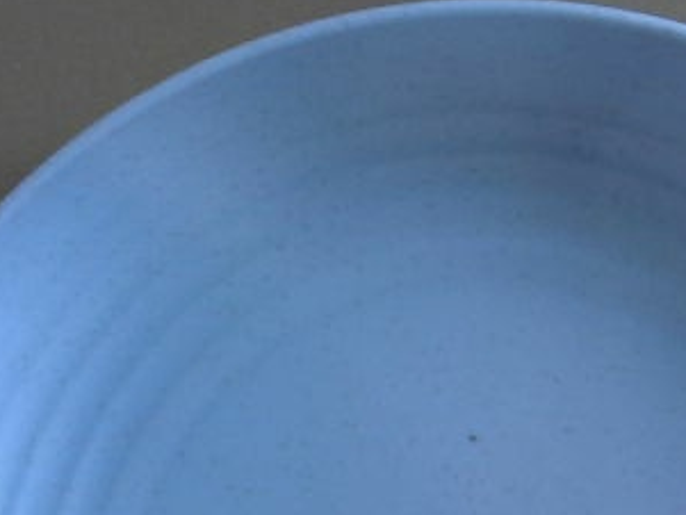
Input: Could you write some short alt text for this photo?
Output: Close-up of a blue, speckled round dish with faint rings on a dull brownish-grey surface.
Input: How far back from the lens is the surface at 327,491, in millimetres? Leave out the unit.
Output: 200
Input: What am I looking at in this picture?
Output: It shows part of the inside of a round blue dish, like a plate or shallow bowl, with a curved rim, faint rings and small dark specks.
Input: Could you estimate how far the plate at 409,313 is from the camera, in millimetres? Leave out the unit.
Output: 199
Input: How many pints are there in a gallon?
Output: There are 8 pints in a gallon.
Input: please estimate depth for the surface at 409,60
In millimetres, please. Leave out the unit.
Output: 178
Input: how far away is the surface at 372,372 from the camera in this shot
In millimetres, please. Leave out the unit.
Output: 200
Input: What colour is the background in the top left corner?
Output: Dull brownish grey
